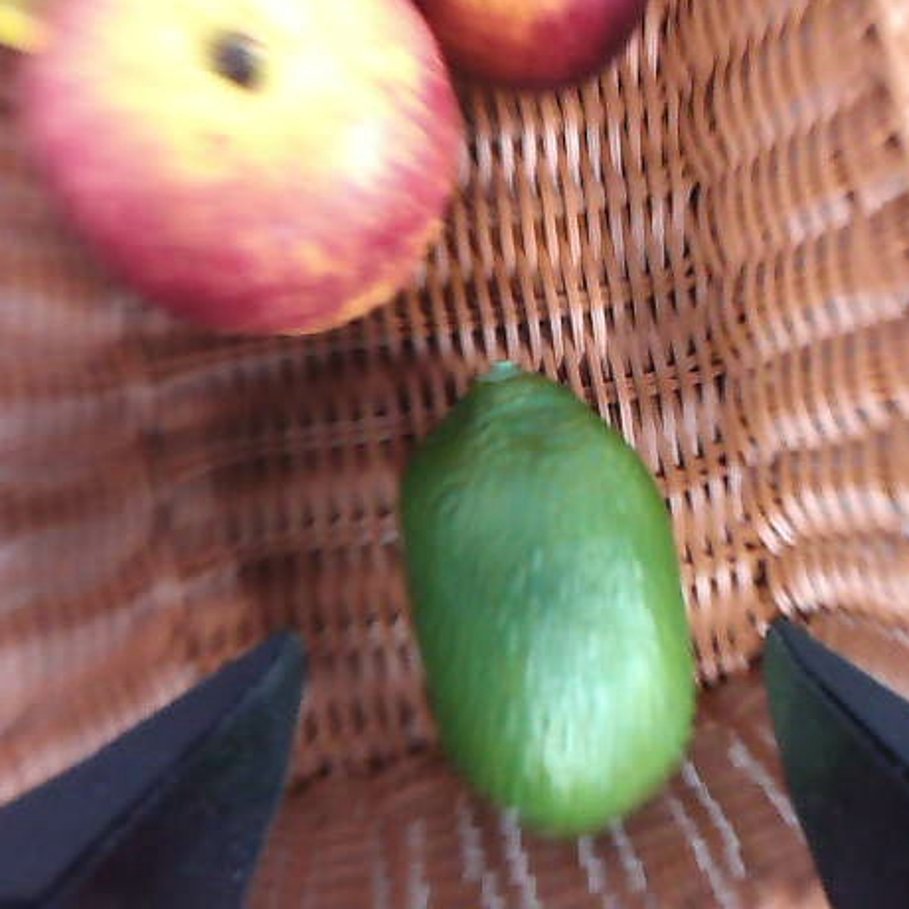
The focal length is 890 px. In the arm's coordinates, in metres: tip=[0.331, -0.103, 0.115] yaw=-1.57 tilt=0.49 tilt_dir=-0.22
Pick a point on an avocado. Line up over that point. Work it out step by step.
Avocado: at (548, 603)
Where the gripper would land: (522, 631)
Gap right in the image ≈ 0.004 m
Gap up in the image ≈ 0.005 m
Image right, in the arm's axes = (cos(yaw), sin(yaw)) = (cos(-1.57), sin(-1.57)) = (0.001, -1.000)
Image up, in the arm's axes = (-sin(yaw), cos(yaw)) = (1.000, 0.001)
Move = gap right × image right + gap up × image up = 0.004 × (0.001, -1.000) + 0.005 × (1.000, 0.001) = (0.005, -0.004) m
Target = tip + move = (0.331, -0.103) + (0.005, -0.004) = (0.336, -0.107) m
Distance to move = √(0.005² + (-0.004)²) = 0.006 m
Lined up to begin with (within 0.02 m)? 0.006 < 0.02, so yes
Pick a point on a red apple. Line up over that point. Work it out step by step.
Red apple: at (236, 139)
Where the gripper would land: (522, 631)
Gap right in the image ≈ -0.045 m
Gap up in the image ≈ 0.077 m
Image right, in the arm's axes = (cos(yaw), sin(yaw)) = (cos(-1.57), sin(-1.57)) = (0.001, -1.000)
Image up, in the arm's axes = (-sin(yaw), cos(yaw)) = (1.000, 0.001)
Move = gap right × image right + gap up × image up = -0.045 × (0.001, -1.000) + 0.077 × (1.000, 0.001) = (0.077, 0.045) m
Target = tip + move = (0.331, -0.103) + (0.077, 0.045) = (0.408, -0.058) m
Distance to move = √(0.077² + 0.045²) = 0.089 m
Lined up to begin with (within 0.02 m)? 0.089 ≥ 0.02, so no
